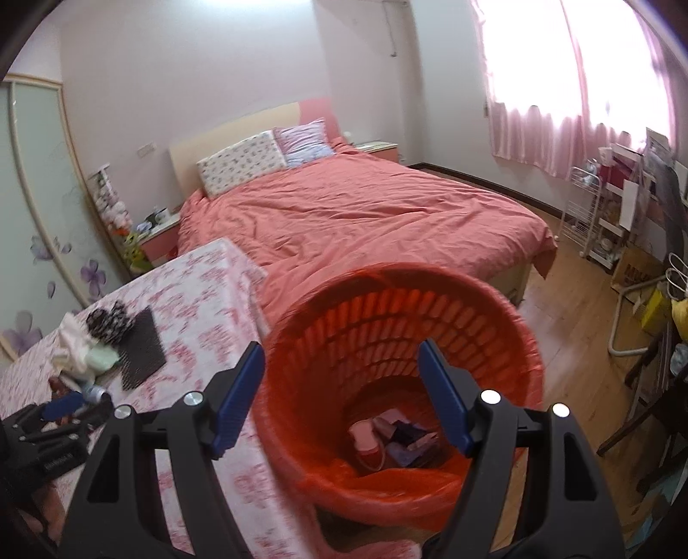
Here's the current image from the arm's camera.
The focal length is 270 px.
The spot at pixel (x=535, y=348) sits 0.19 metres from the camera.
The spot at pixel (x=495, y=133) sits 1.80 metres from the camera.
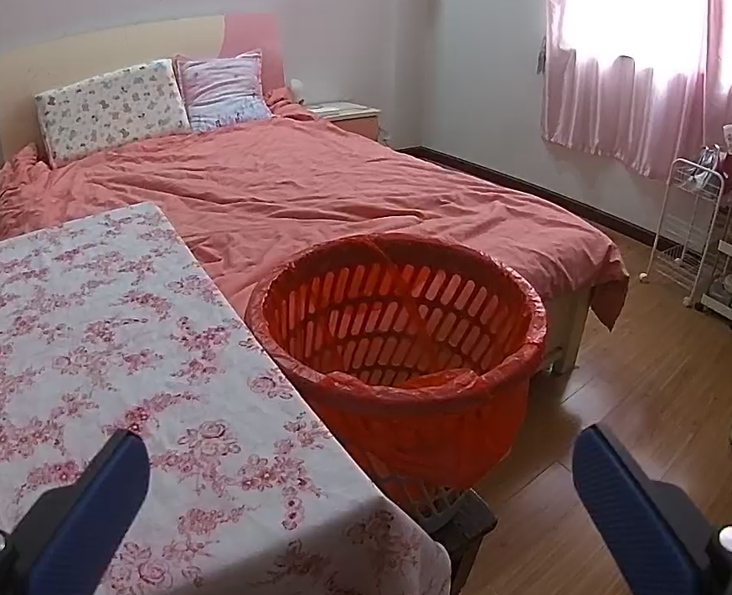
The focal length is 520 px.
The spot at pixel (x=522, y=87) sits 2.71 metres from the camera.
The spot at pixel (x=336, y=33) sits 2.79 metres from the camera.
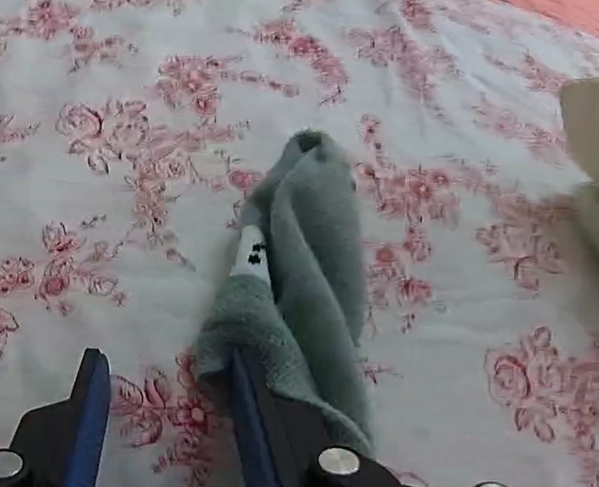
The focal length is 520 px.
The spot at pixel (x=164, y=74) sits 0.20 metres from the camera.
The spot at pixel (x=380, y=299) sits 0.16 metres from the camera.
